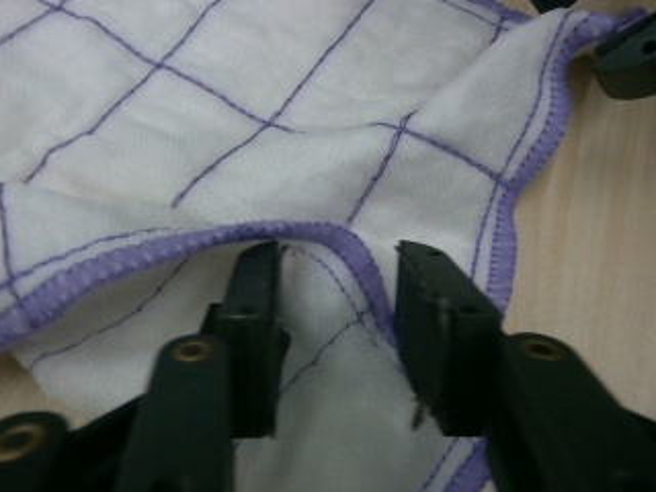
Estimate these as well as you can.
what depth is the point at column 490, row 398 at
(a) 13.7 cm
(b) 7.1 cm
b

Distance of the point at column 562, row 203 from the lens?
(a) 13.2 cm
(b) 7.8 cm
a

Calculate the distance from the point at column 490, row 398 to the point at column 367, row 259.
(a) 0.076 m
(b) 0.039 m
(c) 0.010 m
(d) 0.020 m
b

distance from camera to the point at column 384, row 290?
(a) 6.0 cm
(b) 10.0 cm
b

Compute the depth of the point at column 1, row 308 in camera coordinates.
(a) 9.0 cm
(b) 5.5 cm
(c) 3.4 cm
a

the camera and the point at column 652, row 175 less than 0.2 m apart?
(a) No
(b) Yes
b

